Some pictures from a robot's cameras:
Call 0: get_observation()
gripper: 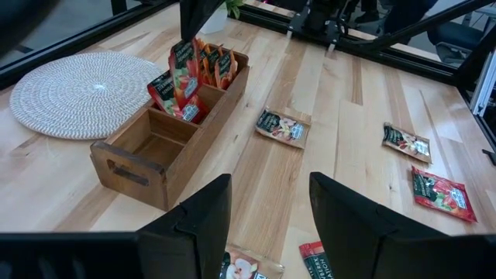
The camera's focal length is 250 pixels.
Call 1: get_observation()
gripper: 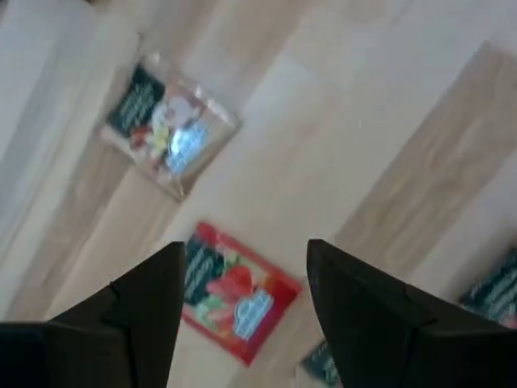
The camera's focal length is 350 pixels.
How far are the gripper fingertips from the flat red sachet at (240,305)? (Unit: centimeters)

12.8

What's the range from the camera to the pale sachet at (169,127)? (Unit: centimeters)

21.6

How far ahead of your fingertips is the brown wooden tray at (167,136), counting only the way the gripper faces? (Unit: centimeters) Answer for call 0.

19.5

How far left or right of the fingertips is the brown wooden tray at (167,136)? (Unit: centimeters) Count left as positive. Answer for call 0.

11.1

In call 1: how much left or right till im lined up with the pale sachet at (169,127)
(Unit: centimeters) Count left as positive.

4.0

